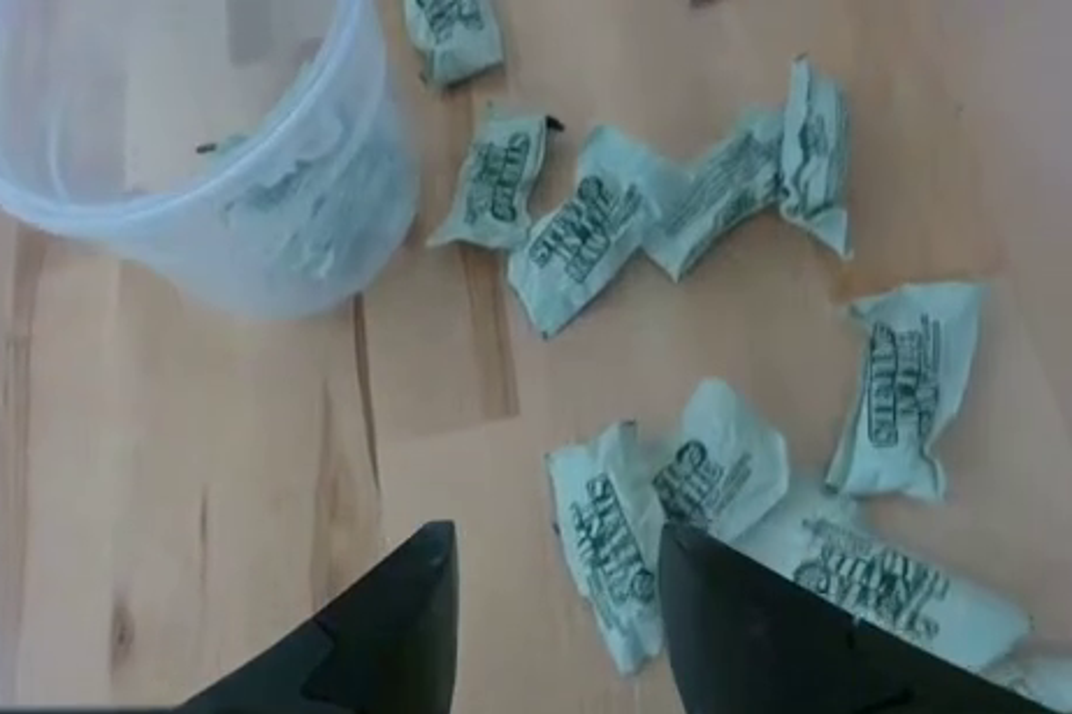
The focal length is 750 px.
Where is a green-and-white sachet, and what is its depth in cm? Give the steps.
Pixel: (611, 520)
Opposite edges: (585, 446), (651, 656)
Apparent size = sqrt((651 - 585)**2 + (656 - 446)**2) = 220 px
Actual size ~ 5.4 cm
Distance = focal length * actual size / apparent size = 750 * 5.4 / 220 = 18.4 cm
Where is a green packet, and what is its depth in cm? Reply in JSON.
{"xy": [920, 321], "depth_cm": 18.8}
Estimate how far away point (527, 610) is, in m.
0.196
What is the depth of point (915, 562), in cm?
17.3
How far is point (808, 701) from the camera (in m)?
0.065
